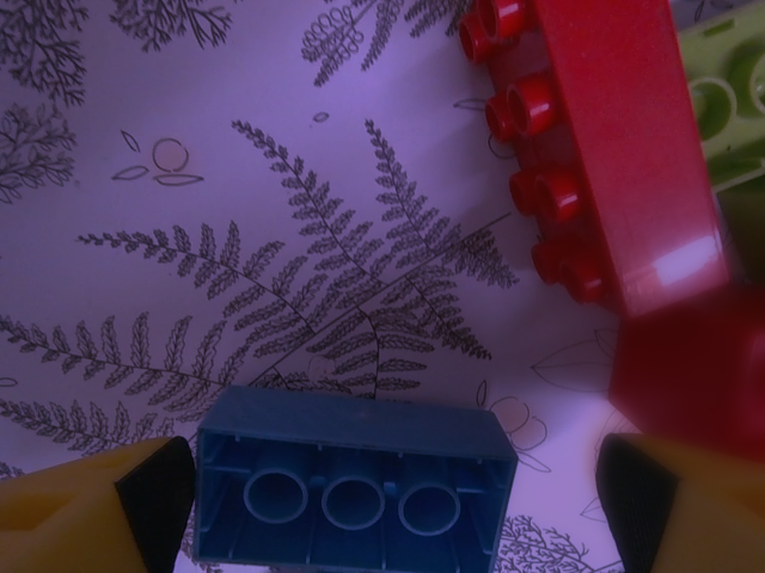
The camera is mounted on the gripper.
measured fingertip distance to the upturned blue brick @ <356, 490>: 1.9 centimetres
